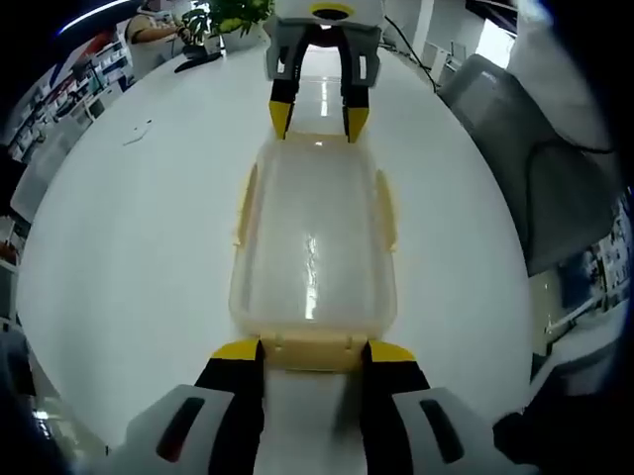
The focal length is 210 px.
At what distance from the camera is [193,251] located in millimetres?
152

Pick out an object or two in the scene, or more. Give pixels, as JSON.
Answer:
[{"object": "seated person", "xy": [149, 30]}, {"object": "white table", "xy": [129, 257]}, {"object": "clear plastic container", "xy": [315, 237]}, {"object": "potted plant", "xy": [233, 20]}, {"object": "grey chair", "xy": [525, 148]}, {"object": "small scrap", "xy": [137, 132]}]

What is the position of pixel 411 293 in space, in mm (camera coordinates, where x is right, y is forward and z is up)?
(75, 144, -36)

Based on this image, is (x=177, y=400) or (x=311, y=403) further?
(x=311, y=403)

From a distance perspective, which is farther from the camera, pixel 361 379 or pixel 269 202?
pixel 269 202

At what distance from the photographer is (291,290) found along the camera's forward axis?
13.0 cm

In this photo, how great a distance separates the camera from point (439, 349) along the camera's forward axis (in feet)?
0.41

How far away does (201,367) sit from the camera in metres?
0.12

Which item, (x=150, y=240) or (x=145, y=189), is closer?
(x=150, y=240)

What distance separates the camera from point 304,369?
0.11 m

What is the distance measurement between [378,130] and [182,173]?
237 mm

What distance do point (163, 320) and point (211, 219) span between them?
0.10 meters

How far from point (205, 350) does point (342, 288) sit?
10.7 cm

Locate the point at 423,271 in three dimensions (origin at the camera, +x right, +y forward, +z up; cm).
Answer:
(8.9, 15.1, -2.1)

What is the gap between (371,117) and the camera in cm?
23.7

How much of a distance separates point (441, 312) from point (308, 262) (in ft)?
0.37

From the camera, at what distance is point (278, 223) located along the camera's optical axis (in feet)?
0.49

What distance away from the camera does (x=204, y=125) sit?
226 millimetres
